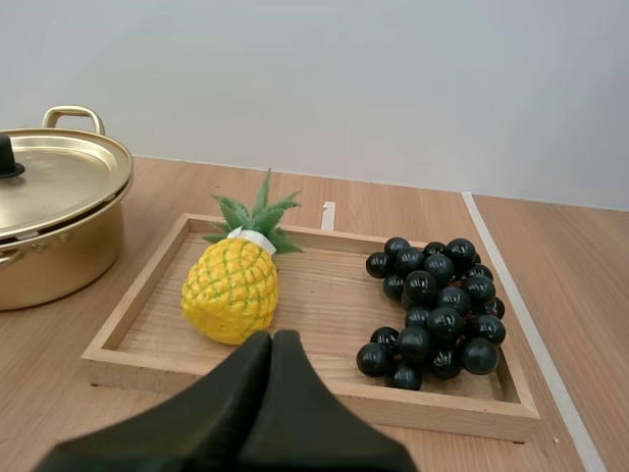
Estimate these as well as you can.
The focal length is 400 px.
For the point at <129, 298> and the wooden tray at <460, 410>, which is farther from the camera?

The point at <129, 298>

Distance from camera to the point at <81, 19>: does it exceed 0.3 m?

Yep

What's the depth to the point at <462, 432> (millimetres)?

226 mm

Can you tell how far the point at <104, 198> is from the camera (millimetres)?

270 mm

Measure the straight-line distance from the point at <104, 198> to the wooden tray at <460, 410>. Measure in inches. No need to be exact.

10 in

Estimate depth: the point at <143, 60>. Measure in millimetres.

431 mm

